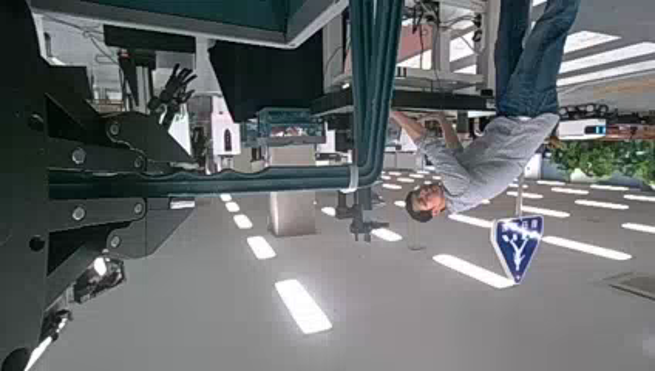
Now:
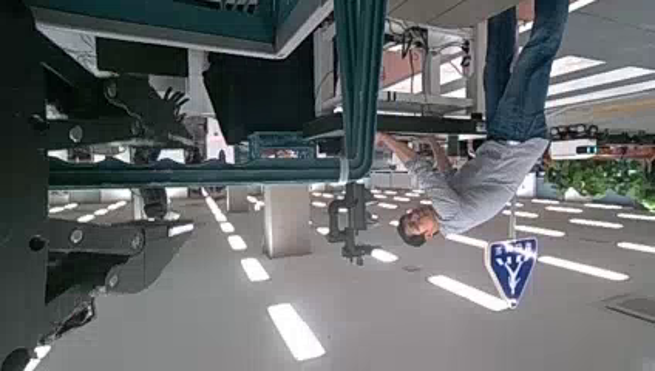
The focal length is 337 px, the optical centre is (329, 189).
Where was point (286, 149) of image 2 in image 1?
[295, 126]
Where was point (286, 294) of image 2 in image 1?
[293, 271]
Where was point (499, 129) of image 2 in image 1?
[510, 104]
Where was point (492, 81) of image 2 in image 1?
[503, 57]
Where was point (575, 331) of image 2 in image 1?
[576, 308]
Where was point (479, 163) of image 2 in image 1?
[488, 139]
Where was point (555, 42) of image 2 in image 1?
[570, 15]
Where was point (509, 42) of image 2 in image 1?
[522, 16]
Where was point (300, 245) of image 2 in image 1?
[306, 223]
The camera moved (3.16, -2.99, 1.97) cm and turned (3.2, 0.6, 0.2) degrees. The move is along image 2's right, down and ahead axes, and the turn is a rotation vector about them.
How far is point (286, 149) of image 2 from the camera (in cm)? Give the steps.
In image 1: (295, 126)
Lens distortion: small
Without the rotation = (295, 126) rotated by (-3.2, -0.6, -0.2) degrees = (292, 145)
Parallax in x = 292 - 286 = 6 px, too small to triangulate
Depth by eye ~ 229.9 cm
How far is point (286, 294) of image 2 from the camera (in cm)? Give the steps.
In image 1: (293, 271)
Lens distortion: small
Without the rotation = (293, 271) rotated by (-3.2, -0.6, -0.2) degrees = (289, 291)
Parallax in x = 289 - 286 = 3 px, too small to triangulate
Depth by eye ~ 439.1 cm
